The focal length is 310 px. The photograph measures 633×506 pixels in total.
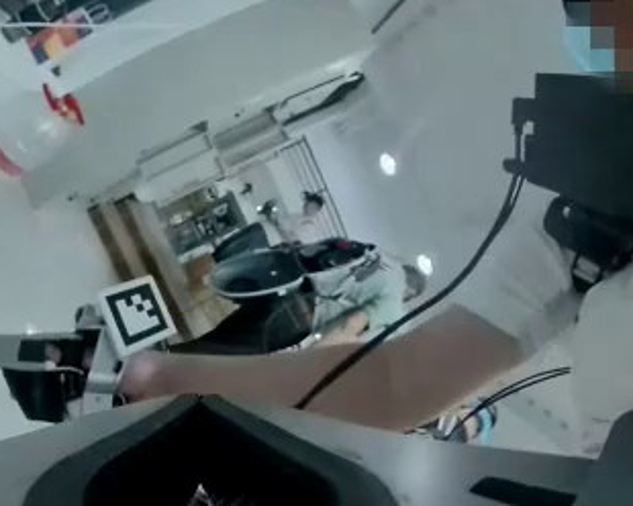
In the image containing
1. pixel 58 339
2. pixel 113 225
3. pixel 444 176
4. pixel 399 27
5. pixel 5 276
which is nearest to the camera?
pixel 58 339

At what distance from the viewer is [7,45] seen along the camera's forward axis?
59.0 centimetres

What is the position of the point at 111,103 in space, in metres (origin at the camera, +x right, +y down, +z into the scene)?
(-0.892, -0.724, 1.114)

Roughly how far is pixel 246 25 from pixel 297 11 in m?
0.28

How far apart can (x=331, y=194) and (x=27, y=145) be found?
290.37 inches

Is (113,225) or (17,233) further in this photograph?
(113,225)

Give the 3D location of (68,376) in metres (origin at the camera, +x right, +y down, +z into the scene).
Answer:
(-0.224, 0.125, 0.216)

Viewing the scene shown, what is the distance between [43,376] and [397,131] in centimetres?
351.2

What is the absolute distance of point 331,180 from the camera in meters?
7.80

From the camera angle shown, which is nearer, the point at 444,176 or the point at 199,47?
the point at 199,47

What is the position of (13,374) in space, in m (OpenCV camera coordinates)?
(-0.275, 0.126, 0.186)

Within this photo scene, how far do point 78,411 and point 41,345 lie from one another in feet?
0.25

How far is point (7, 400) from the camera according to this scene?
0.56 m

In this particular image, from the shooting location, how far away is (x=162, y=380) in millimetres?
270

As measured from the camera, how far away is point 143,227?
6.933 ft

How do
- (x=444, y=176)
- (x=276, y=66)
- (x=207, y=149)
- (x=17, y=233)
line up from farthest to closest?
(x=444, y=176) > (x=207, y=149) > (x=276, y=66) > (x=17, y=233)

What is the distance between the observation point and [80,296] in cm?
123.5

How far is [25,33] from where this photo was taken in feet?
2.07

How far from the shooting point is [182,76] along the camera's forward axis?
3.980 ft

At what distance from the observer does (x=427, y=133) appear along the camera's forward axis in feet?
9.99

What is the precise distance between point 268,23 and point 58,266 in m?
1.60

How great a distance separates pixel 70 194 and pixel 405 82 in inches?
120.01

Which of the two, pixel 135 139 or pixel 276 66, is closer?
pixel 135 139
